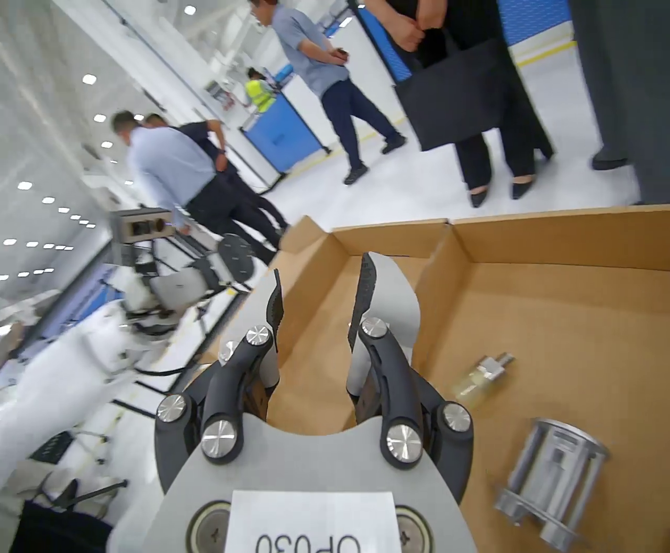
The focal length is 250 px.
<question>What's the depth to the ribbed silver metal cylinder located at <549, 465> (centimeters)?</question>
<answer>That's 13.3 centimeters.</answer>
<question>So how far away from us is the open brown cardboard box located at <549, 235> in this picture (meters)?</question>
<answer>The depth is 0.215 meters.</answer>
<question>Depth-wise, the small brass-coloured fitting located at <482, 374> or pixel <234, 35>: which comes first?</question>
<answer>That's the small brass-coloured fitting located at <482, 374>.</answer>
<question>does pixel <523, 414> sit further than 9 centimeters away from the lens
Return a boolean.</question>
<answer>true</answer>
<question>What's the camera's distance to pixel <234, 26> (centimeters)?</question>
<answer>Estimated at 410.3 centimeters.</answer>
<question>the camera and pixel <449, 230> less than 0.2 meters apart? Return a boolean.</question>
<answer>false</answer>
